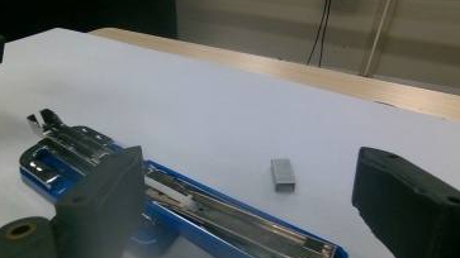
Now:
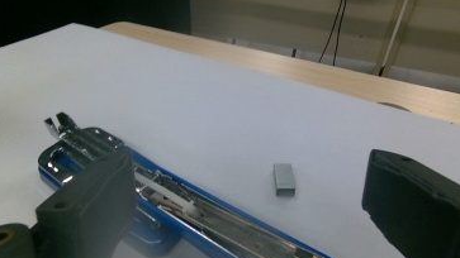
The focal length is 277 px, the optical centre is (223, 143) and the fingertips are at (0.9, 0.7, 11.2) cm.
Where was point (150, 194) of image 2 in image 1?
[145, 189]
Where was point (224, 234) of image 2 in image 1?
[227, 227]
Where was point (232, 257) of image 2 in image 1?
[236, 251]
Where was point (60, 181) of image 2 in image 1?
[43, 181]
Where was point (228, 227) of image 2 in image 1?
[230, 220]
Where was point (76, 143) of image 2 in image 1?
[62, 141]
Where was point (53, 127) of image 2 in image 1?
[37, 124]
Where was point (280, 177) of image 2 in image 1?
[279, 172]
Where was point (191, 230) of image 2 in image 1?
[192, 225]
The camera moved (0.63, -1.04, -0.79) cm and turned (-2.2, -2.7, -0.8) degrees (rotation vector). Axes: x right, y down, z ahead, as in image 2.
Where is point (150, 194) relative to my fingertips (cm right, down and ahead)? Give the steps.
Same point in image 1: (145, 189)
Lens distortion: small
Corrected for the turn = (145, 189) rotated by (2.2, 2.7, 0.8) degrees = (159, 177)
Disparity in y = 177 - 194 = -17 px
Pixels from centre = 177 - 143 = 34 px
Depth = (focal length × move down - pixels from centre × move ahead) / disparity = (277 × (-1.04) - 34 × (-0.79)) / (-17) = (-288.08 - (-26.86)) / (-17) = -261.22 / (-17) = 15.4 cm
Right of the camera = (x - centre x) × depth / focal length = (150 - 223) × 15.4 / 277 = -4.1 cm
Down from the camera = (y - centre y) × depth / focal length = (194 - 143) × 15.4 / 277 = 2.8 cm
From the fingertips = (right, down, depth) - fingertips = (-4.1, 2.8, 15.4) - (0.9, 0.7, 11.2) = (-5.0, 2.1, 4.2) cm
Between the fingers? no
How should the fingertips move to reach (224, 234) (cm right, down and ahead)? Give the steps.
Same point in image 1: (227, 227)
Lens distortion: small
Corrected for the turn = (227, 227) rotated by (2.2, 2.7, 0.8) degrees = (239, 216)
Disparity in y = 216 - 234 = -18 px
Pixels from centre = 216 - 143 = 73 px
Depth = (focal length × move down - pixels from centre × move ahead) / disparity = (277 × (-1.04) - 73 × (-0.79)) / (-18) = (-288.08 - (-57.67)) / (-18) = -230.41 / (-18) = 12.8 cm
Right of the camera = (x - centre x) × depth / focal length = (224 - 223) × 12.8 / 277 = 0.0 cm
Down from the camera = (y - centre y) × depth / focal length = (234 - 143) × 12.8 / 277 = 4.2 cm
From the fingertips = (right, down, depth) - fingertips = (0.0, 4.2, 12.8) - (0.9, 0.7, 11.2) = (-0.9, 3.5, 1.6) cm
Between the fingers? no
